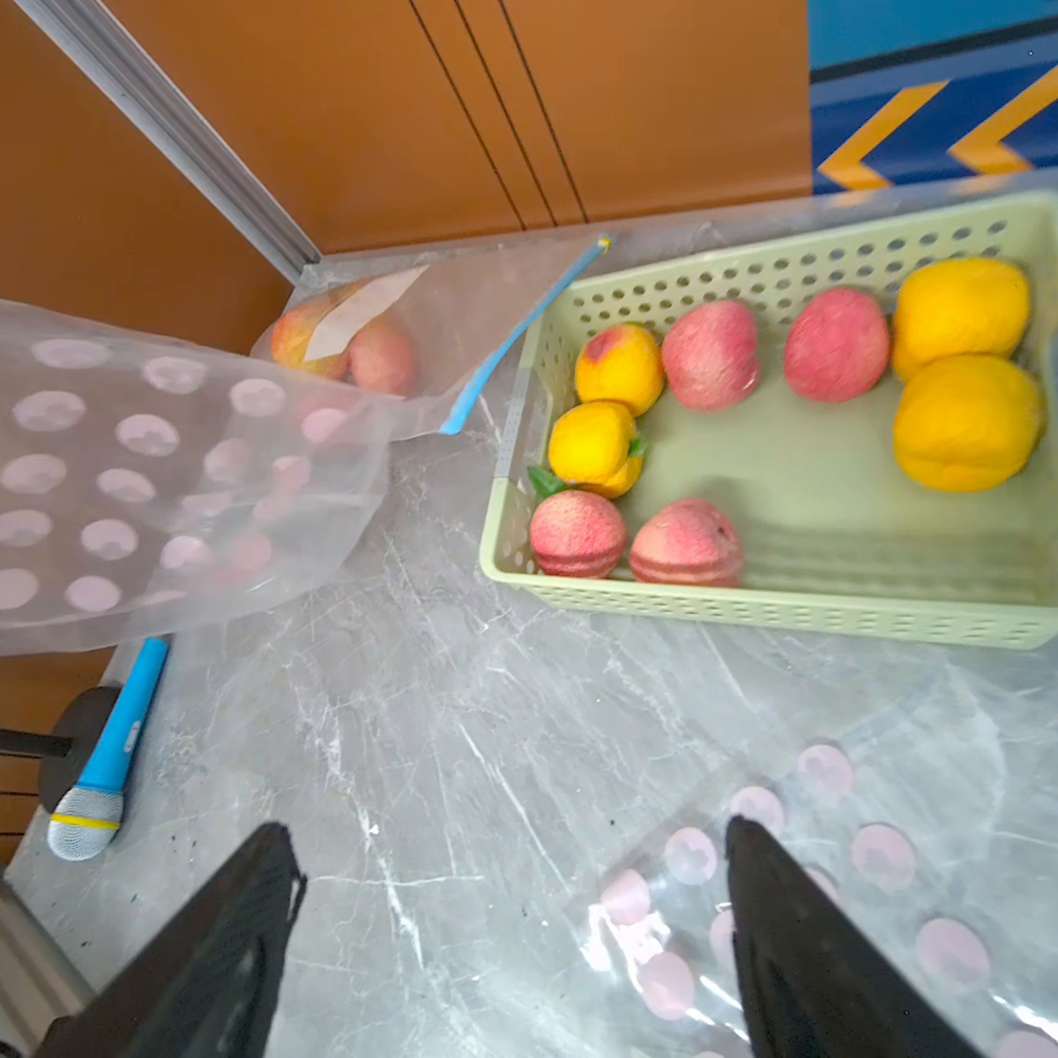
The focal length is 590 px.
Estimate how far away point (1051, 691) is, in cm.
28.6
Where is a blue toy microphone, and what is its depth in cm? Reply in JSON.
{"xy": [93, 806], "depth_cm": 50.4}
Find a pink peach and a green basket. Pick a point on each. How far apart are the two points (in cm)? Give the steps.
Pink peach: pixel (711, 361), depth ≈ 37.2 cm
Green basket: pixel (869, 556), depth ≈ 34.1 cm
Difference across the image ≈ 13.8 cm
Depth difference = 37.2 - 34.1 = 3.1 cm
Total distance = sqrt(difference across the image^2 + depth difference^2) = sqrt(13.8^2 + 3.1^2) = 14.1 cm
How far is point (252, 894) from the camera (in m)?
0.082
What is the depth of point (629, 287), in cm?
40.8
